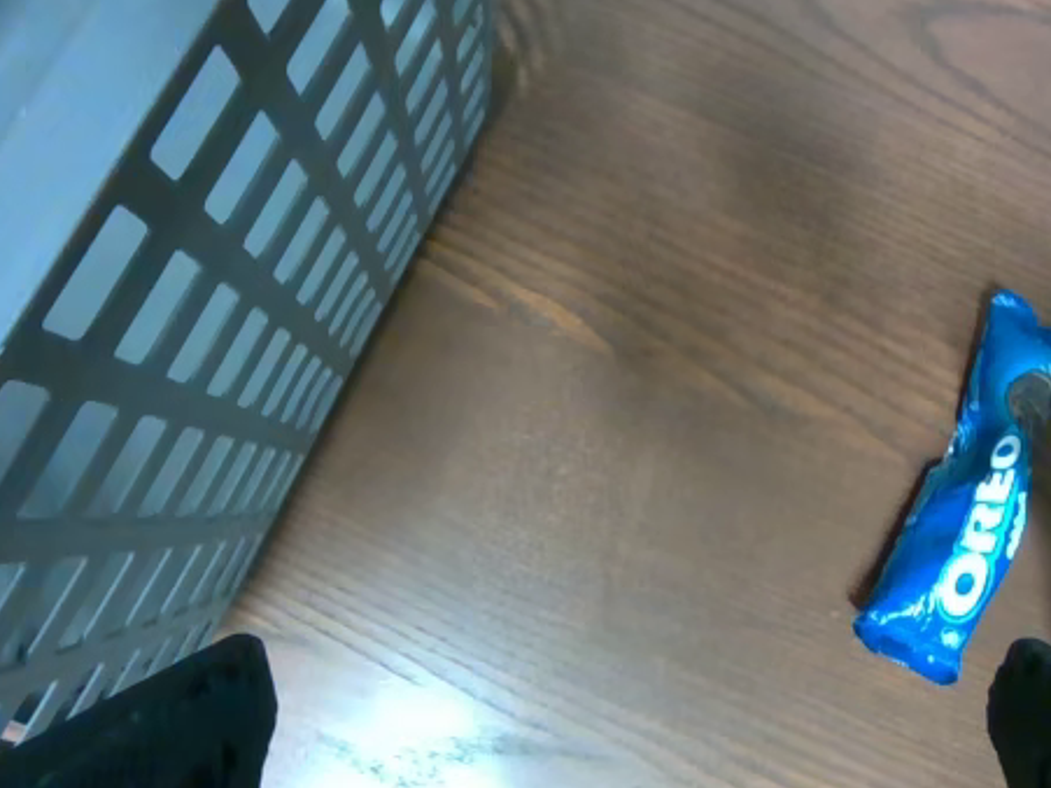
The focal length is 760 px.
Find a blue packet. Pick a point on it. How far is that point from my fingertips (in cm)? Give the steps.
Where the fingertips would meet: pixel (619, 680), depth ≈ 9.5 cm
Blue packet: pixel (956, 546), depth ≈ 34.3 cm
Ahead = object depth − fingertip depth = 34.3 − 9.5 = 24.8 cm
Right of the fingertips ≈ 15.0 cm
Down from the fingertips ≈ 2.7 cm
Total distance = √(ahead² + right² + down²) = √(24.8² + 15.0² + 2.7²) = 29.1 cm
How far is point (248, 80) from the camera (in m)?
0.17
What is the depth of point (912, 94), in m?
0.42
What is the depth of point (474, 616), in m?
0.35
